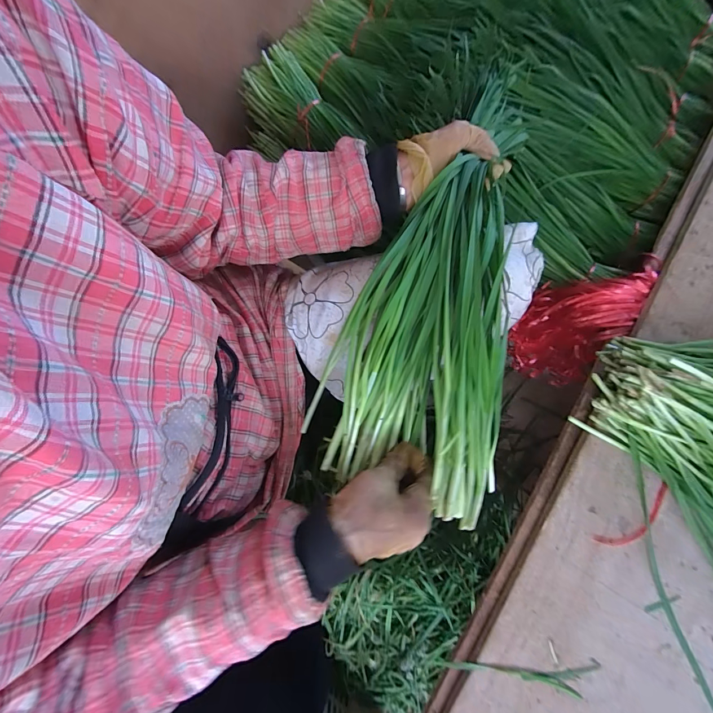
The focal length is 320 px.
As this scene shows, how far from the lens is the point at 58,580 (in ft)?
0.624

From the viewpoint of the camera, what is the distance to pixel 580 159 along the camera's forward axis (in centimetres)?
46.4

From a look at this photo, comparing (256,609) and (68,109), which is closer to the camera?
(68,109)

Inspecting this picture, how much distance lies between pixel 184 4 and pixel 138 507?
579 mm

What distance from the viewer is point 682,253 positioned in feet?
1.261

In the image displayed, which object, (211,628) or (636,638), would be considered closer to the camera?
(211,628)

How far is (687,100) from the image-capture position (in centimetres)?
52.4

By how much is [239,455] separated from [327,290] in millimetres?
200

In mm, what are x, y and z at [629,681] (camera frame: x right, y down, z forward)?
(262, 312, 307)

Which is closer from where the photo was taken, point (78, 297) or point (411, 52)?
point (78, 297)

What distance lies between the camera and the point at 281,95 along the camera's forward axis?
0.513m

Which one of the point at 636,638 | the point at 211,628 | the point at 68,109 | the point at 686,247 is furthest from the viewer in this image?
the point at 686,247

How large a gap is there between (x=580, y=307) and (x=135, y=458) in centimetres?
48.9

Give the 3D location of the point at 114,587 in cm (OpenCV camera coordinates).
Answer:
(-17.1, 16.3, 22.6)

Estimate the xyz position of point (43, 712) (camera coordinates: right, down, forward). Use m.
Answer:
(-0.190, 0.216, 0.194)

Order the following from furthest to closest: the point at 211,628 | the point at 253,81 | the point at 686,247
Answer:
the point at 253,81 → the point at 686,247 → the point at 211,628

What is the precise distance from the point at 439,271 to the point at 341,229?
113 millimetres

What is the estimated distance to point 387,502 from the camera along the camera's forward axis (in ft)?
0.820

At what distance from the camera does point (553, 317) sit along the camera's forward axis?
442mm

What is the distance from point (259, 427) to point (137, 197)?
0.736 feet

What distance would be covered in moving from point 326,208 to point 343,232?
0.032 meters

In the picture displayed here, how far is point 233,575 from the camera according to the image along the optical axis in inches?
9.53

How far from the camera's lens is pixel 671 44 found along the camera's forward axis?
0.533 metres
